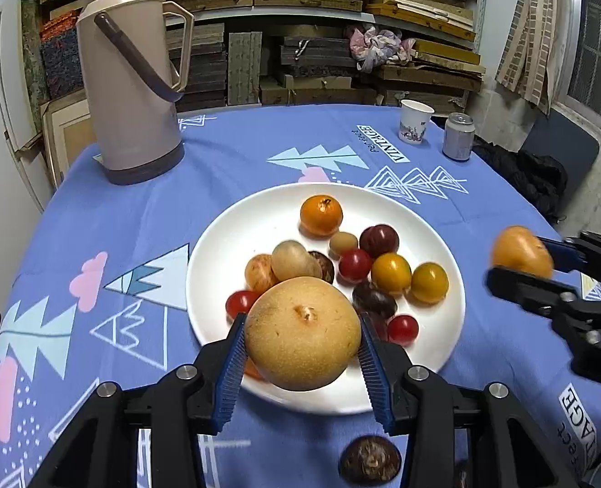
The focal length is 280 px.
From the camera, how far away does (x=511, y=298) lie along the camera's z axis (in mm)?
113

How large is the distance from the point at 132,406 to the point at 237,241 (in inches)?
9.25

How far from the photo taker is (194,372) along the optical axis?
7.4 centimetres

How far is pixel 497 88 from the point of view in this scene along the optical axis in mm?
1204

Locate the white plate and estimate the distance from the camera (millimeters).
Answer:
(221, 257), 271 millimeters

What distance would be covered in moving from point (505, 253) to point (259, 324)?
0.425 feet

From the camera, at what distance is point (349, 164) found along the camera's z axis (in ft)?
1.49

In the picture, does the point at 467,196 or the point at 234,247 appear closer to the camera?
the point at 234,247

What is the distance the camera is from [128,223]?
331mm

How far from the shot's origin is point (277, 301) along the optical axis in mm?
99

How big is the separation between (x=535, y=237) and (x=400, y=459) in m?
0.17

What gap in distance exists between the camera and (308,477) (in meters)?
0.15

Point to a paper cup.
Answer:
(414,120)

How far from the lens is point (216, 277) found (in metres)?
0.26

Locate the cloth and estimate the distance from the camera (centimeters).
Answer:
[119, 221], 33.3 centimeters

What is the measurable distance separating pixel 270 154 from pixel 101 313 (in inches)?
14.15

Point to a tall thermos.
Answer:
[132,89]

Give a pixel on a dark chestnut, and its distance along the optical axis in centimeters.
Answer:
(369, 459), 14.2 centimeters

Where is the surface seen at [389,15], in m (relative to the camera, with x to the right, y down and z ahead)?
(0.450, -1.179, 1.030)

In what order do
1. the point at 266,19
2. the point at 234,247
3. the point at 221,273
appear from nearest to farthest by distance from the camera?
the point at 221,273
the point at 234,247
the point at 266,19

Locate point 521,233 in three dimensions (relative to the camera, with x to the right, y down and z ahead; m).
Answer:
(0.122, -0.007, 0.120)

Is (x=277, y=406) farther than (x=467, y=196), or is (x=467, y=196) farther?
(x=467, y=196)
